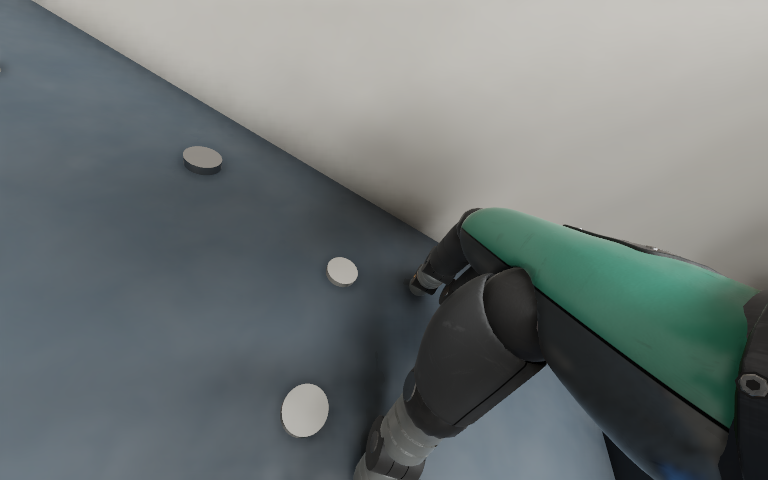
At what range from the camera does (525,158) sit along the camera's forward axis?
245 millimetres

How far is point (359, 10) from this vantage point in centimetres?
21.4

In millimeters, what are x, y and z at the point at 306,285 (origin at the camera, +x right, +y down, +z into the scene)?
(-59, 35, 214)

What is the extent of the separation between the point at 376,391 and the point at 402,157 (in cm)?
20.3

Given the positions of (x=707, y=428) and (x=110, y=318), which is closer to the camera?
(x=707, y=428)

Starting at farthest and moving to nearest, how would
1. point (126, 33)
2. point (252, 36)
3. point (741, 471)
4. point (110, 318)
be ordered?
1. point (126, 33)
2. point (252, 36)
3. point (110, 318)
4. point (741, 471)

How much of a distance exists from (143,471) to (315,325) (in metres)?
0.102

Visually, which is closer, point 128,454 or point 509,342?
point 509,342

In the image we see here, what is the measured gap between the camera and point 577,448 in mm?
228

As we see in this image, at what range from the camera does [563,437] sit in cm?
22.9

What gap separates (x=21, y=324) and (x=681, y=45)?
1.308ft

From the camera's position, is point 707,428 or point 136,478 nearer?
point 707,428

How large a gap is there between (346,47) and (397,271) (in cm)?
19.5

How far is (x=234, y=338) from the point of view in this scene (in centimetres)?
17.0

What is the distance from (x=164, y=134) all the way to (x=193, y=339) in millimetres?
191

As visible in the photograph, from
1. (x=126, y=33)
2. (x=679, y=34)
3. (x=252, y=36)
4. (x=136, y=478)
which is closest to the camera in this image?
(x=136, y=478)

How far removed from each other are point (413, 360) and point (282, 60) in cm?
27.8

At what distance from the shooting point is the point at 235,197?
237mm

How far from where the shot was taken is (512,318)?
8.5 cm

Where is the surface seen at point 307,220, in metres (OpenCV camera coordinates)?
(-0.070, -0.018, 0.256)

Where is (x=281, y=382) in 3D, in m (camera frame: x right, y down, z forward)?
(-0.060, 0.084, 0.166)

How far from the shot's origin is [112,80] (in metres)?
0.260

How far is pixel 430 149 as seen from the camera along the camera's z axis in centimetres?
26.3
